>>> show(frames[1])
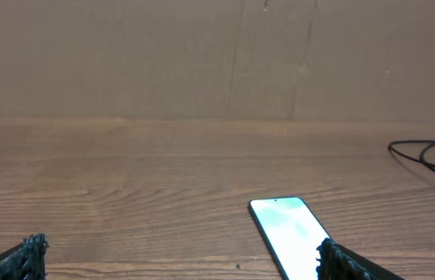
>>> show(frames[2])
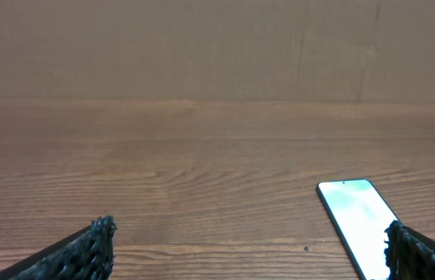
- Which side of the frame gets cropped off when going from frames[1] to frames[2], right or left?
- Right
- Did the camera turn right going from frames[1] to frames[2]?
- No
